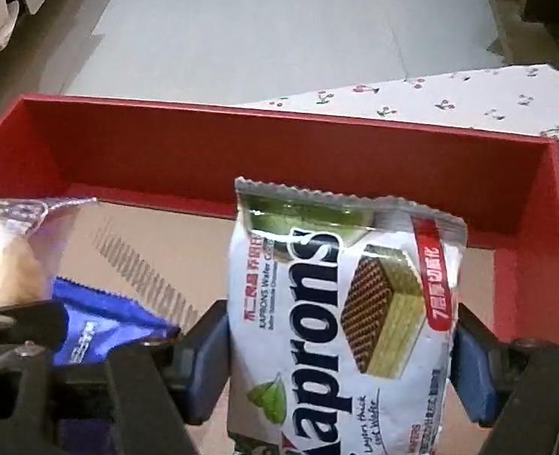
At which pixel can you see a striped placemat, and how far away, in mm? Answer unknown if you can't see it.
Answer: unknown
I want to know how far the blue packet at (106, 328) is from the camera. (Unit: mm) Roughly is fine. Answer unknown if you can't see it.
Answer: It's about 253 mm away.
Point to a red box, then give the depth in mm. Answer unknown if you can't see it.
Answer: (256, 113), 259 mm
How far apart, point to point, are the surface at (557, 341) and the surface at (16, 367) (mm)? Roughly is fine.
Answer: About 177 mm, straight-line.
